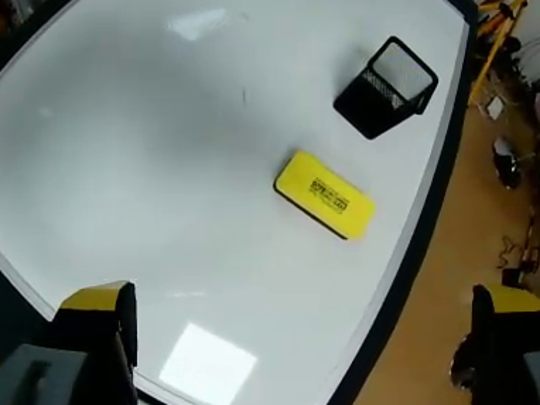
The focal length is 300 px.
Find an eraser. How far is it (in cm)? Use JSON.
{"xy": [325, 193], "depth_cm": 31.2}
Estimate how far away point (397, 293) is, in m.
0.34
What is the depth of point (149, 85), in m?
0.31
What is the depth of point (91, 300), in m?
0.07
